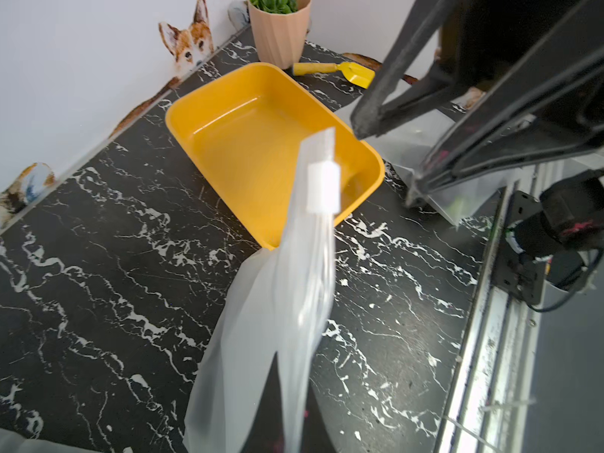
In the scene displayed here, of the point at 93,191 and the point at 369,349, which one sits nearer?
the point at 369,349

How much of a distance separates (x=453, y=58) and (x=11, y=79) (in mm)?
545

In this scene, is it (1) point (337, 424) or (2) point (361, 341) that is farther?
(2) point (361, 341)

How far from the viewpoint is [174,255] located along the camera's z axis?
0.400 meters

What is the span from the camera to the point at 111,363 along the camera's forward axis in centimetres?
33.3

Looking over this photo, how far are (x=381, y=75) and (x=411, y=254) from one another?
1.272 feet

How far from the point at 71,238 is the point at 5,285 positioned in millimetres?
100

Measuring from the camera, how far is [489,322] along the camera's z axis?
15.98 inches

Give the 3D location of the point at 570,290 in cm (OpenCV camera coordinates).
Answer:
(42.8, 9.5, 43.0)

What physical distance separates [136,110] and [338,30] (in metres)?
0.516

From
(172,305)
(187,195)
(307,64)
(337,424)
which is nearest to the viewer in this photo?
(337,424)

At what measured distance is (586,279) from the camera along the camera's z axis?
0.432 metres

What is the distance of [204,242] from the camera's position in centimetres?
41.4

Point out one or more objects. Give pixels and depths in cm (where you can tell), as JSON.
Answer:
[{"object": "table", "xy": [92, 275], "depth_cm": 37.6}, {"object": "zip-top bag", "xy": [279, 313]}, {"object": "empty yellow tray", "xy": [172, 117], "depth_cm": 43.0}]

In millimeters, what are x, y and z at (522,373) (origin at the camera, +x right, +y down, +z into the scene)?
(310, 194, 379)

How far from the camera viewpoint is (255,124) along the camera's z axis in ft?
1.696

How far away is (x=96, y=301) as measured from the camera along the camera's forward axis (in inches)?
14.24

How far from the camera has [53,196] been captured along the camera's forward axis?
42.2 centimetres
